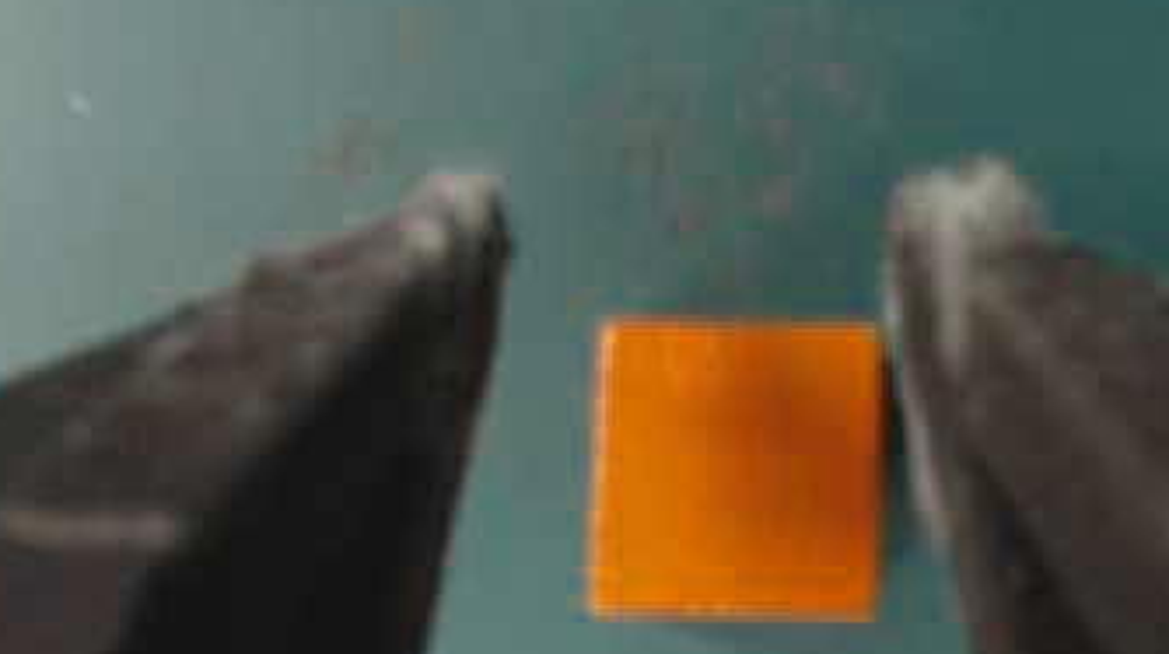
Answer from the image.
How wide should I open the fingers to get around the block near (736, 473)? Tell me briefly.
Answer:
Somewhere near 2.6 cm.
